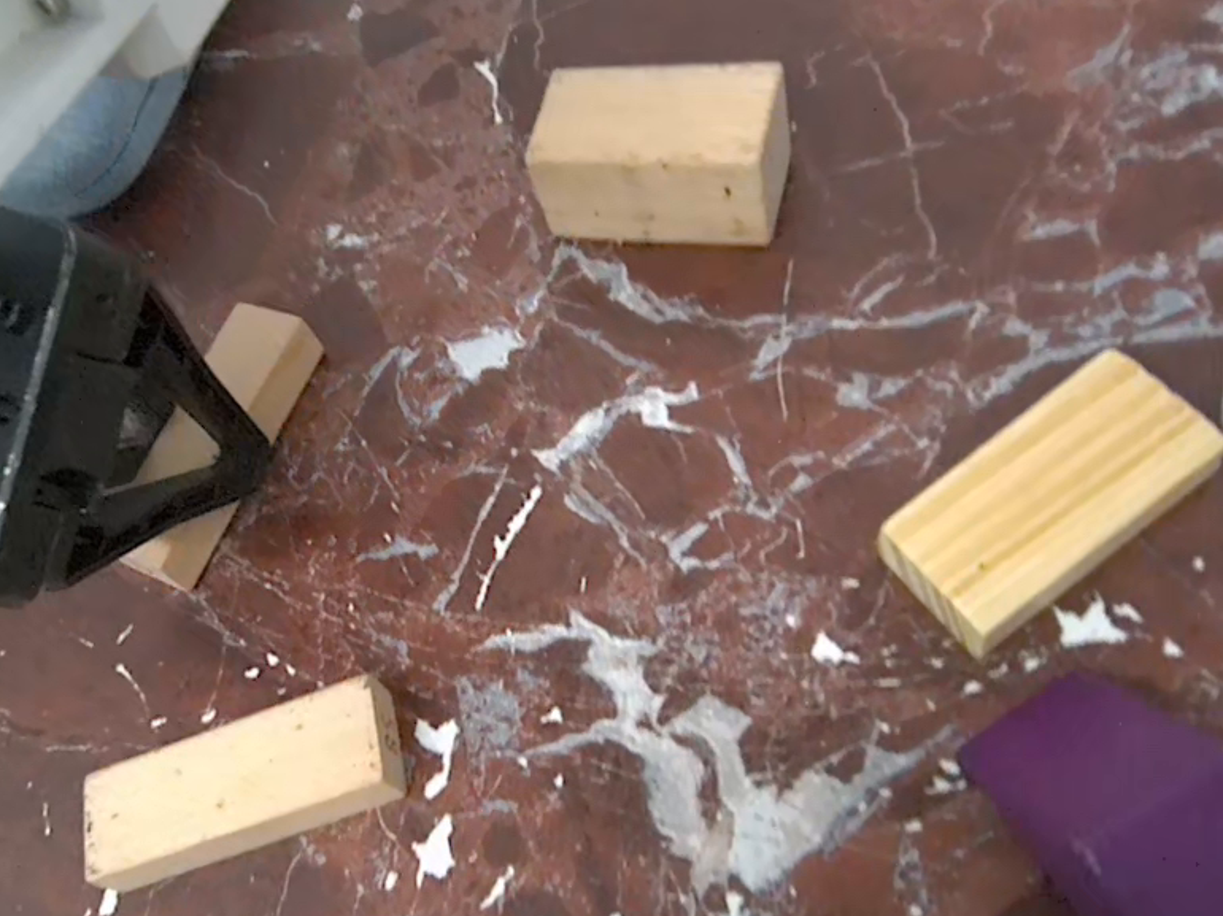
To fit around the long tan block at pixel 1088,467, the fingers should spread 3cm.
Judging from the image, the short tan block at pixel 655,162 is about 6cm long.
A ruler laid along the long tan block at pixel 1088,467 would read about 6cm.
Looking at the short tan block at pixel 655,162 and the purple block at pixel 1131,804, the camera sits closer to the purple block.
